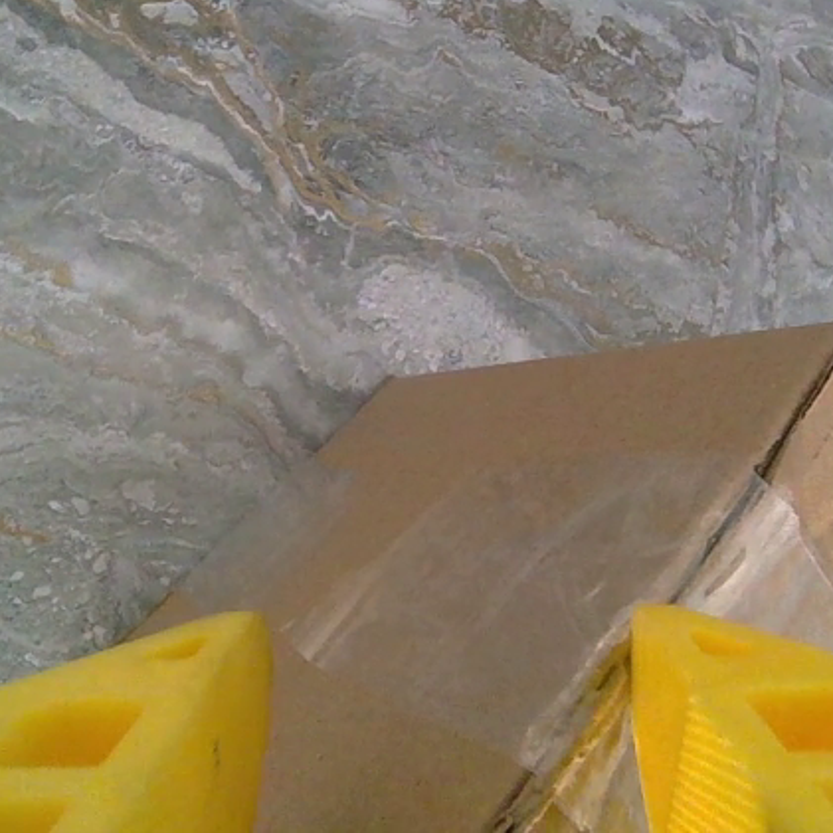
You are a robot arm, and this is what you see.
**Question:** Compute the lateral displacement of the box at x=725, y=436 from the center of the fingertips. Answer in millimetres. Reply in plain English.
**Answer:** Relative to the jaws, the side-to-side position of the box at x=725, y=436 is 40mm right.

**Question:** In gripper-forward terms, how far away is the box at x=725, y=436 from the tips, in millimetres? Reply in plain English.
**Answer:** The forward distance from the fingertips along the approach axis to the box at x=725, y=436 is 26mm.

